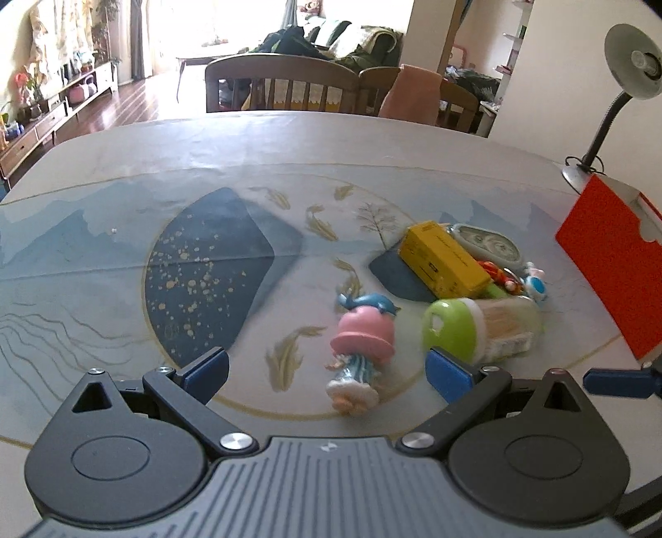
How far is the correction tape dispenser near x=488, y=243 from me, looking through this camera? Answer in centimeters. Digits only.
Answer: 26.6
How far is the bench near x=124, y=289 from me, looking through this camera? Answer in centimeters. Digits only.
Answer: 19.3
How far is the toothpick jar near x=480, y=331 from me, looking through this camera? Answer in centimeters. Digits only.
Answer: 16.0
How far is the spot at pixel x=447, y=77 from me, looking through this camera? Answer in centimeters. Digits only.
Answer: 274.4
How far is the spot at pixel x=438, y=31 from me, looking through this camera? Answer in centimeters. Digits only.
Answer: 145.2
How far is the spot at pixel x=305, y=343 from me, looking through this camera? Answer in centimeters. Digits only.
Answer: 19.0
